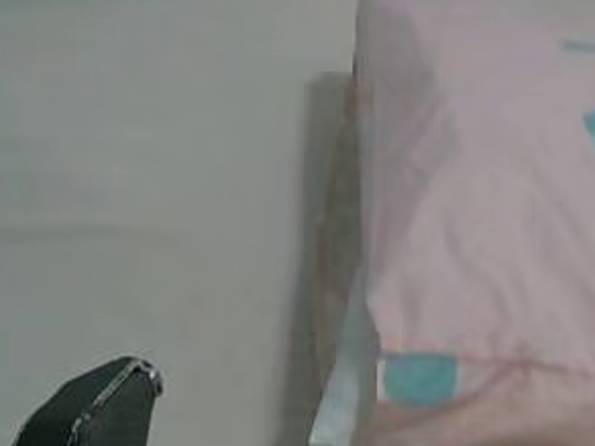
[request] Compute the norm of the vector from pixel x=166, y=253 to pixel x=265, y=216.
Options: 0.3 inches | 1.5 inches | 3.1 inches | 0.7 inches
[reply] 3.1 inches
[request] What distance is pixel x=166, y=253 from the camera at?
Options: 44.2 inches | 82.9 inches | 23.6 inches
[reply] 23.6 inches
[request] I want to know how far pixel x=322, y=237 is from the camera.
Options: 22.7 inches | 14.2 inches
[reply] 22.7 inches
[request] the depth at pixel x=229, y=404?
Options: 19.3 inches | 9.3 inches | 4.5 inches | 39.9 inches
[reply] 19.3 inches
[request] From the camera, how far is pixel x=265, y=216?
Options: 24.5 inches | 36.3 inches | 16.6 inches
[reply] 24.5 inches
[request] What is the Euclidean distance between pixel x=229, y=404 and pixel x=553, y=308?
Options: 4.6 inches | 2.5 inches | 15.5 inches | 8.5 inches
[reply] 8.5 inches
[request] For this image, determine the depth of pixel x=553, y=308.
Options: 27.2 inches | 13.9 inches
[reply] 13.9 inches
[request] Of the two, pixel x=243, y=15 and pixel x=451, y=186, which is closest to the camera?
Options: pixel x=451, y=186 | pixel x=243, y=15
[reply] pixel x=451, y=186
